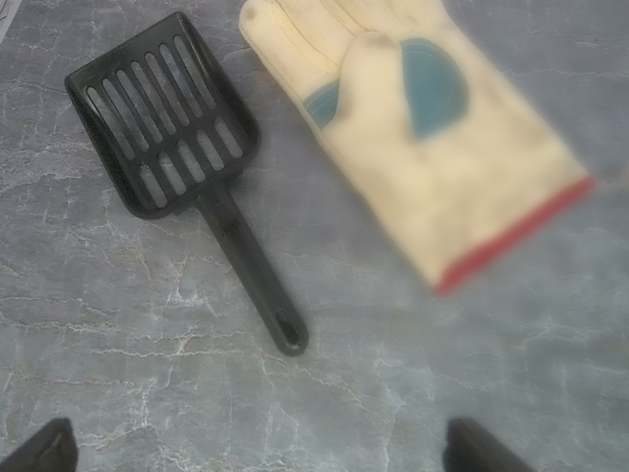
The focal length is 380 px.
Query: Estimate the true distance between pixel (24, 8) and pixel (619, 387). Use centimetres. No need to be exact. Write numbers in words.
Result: fifty centimetres
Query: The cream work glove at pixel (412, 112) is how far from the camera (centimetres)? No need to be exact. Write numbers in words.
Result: twenty-eight centimetres
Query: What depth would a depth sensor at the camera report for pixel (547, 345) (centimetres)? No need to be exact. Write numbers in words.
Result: twenty-six centimetres
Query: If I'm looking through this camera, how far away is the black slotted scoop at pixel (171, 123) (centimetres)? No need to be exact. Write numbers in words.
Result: twenty-seven centimetres
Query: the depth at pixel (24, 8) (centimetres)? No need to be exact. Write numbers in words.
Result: twenty-eight centimetres
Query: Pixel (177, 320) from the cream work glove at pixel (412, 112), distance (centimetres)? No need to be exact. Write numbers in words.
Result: twenty-one centimetres
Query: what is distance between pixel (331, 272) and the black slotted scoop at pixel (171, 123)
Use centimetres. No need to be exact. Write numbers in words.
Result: fifteen centimetres
